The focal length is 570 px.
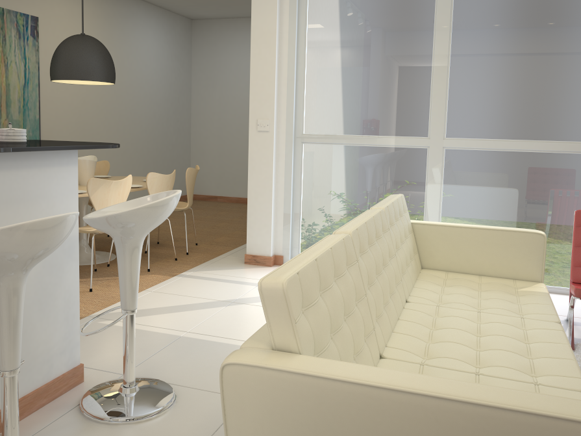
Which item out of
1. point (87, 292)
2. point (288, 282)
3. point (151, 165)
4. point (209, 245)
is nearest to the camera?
point (288, 282)

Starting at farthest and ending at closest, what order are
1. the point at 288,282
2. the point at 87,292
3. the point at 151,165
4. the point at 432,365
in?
1. the point at 151,165
2. the point at 87,292
3. the point at 432,365
4. the point at 288,282

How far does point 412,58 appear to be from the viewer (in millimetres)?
5015

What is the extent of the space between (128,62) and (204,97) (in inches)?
78.7

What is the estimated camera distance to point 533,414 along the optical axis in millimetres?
1225

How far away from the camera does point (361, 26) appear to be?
511 cm

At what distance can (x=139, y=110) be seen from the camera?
8.68 metres

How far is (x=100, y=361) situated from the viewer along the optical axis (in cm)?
322

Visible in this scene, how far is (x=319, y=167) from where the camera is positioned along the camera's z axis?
542 centimetres

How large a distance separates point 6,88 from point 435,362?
573 centimetres

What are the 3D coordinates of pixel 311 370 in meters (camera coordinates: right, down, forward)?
(0.05, 0.36, 1.39)

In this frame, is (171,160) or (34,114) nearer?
(34,114)

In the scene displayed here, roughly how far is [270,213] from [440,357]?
3327 millimetres

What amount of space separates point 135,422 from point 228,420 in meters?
1.30

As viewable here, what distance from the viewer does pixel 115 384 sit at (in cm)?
284

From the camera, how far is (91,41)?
5.23 meters

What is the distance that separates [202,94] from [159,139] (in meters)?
1.35

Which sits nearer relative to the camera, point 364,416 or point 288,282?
point 364,416

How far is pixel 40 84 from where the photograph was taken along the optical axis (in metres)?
6.69

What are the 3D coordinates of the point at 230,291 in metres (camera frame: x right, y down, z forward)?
(-0.48, 0.59, 4.67)

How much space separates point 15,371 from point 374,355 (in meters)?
1.28

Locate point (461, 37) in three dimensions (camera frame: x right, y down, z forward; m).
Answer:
(1.46, -1.54, 4.87)

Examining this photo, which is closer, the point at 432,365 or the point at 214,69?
the point at 432,365
